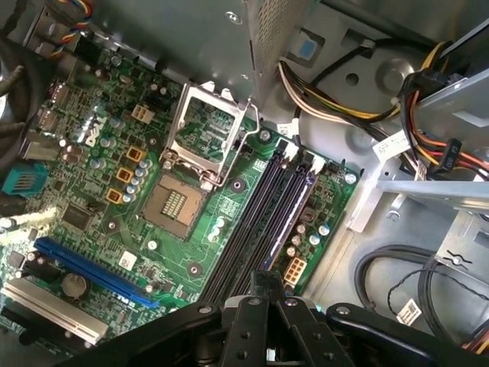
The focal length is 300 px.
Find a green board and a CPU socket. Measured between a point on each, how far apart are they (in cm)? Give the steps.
Green board: pixel (92, 160), depth ≈ 23.0 cm
CPU socket: pixel (175, 204), depth ≈ 23.6 cm
Offset in the image plane ≈ 7.1 cm
Depth offset = 23.6 − 23.0 = 0.6 cm
Total distance = √(offset in the image plane² + depth offset²) = √(7.1² + 0.6²) = 7.1 cm
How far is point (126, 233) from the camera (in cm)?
24.0
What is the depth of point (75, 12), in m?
0.183
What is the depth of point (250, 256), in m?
0.227
